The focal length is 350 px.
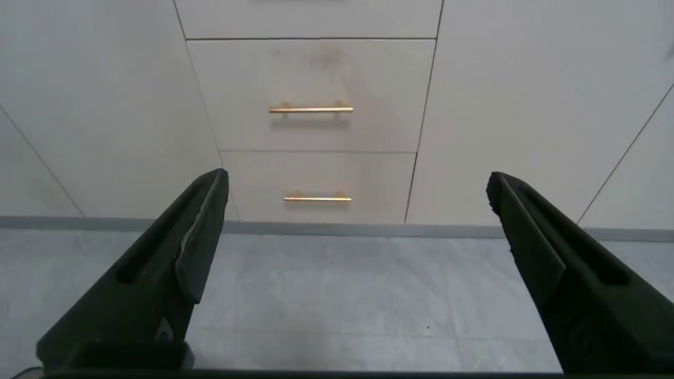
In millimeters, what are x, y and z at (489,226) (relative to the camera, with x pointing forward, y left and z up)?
(888, -397, -103)

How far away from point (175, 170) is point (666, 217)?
122.2 centimetres

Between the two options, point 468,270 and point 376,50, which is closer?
point 376,50

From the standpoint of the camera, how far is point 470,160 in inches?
30.07

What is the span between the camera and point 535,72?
623 mm

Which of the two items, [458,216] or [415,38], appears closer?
[415,38]

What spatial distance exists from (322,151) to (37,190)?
738 mm

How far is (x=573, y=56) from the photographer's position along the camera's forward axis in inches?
23.70

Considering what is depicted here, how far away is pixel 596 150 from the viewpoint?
0.746 metres

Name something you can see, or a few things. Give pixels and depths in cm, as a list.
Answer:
- bottom drawer handle (315, 197): 84.3 cm

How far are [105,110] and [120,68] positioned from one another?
0.113 meters

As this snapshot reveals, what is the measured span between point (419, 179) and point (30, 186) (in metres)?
0.958

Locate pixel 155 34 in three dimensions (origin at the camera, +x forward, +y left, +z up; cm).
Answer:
(57.1, 30.1, 25.5)

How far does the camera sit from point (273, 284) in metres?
0.842

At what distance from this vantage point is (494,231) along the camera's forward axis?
894mm

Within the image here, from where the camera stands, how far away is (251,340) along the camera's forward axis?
759 mm

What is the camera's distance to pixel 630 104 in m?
0.666
